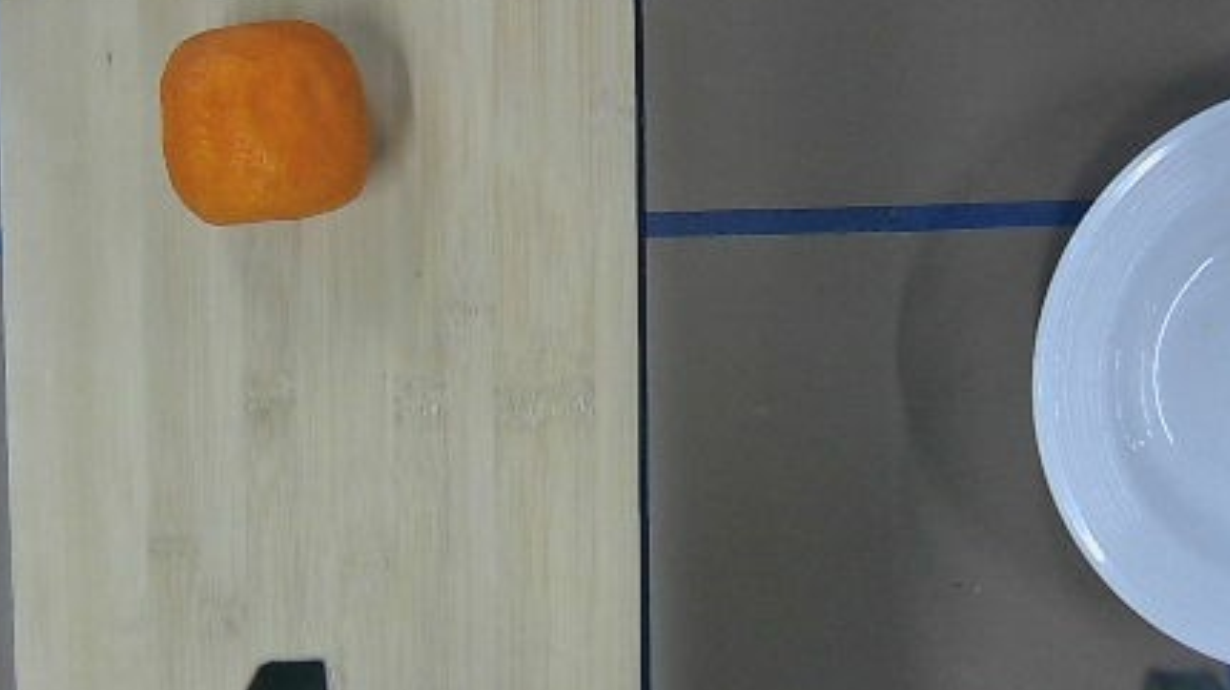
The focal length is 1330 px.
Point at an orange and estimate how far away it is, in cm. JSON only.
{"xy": [267, 124], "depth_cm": 43.2}
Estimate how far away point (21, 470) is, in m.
0.51
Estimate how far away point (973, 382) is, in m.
0.52
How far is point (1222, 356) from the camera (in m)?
0.52
